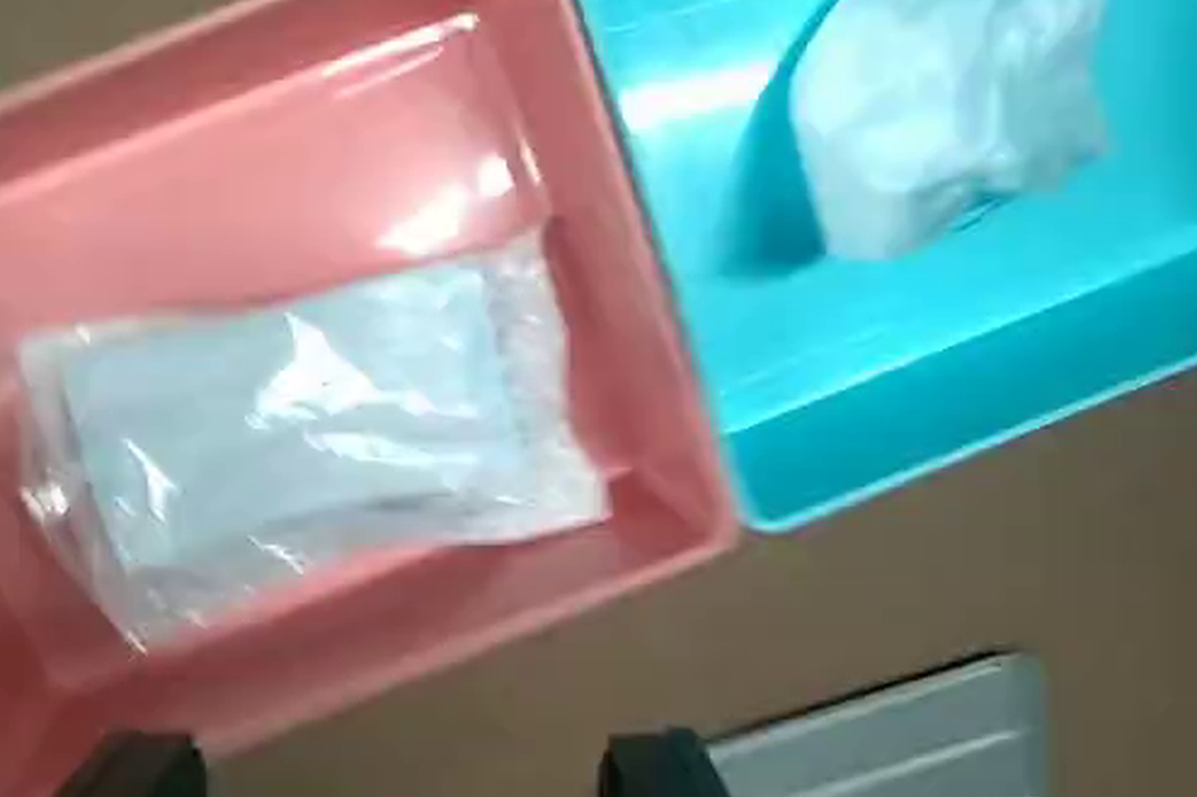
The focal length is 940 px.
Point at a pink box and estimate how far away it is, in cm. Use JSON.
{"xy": [391, 110], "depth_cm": 40.9}
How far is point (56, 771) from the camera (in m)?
0.377
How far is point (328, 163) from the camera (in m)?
0.411
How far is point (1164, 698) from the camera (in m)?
0.516
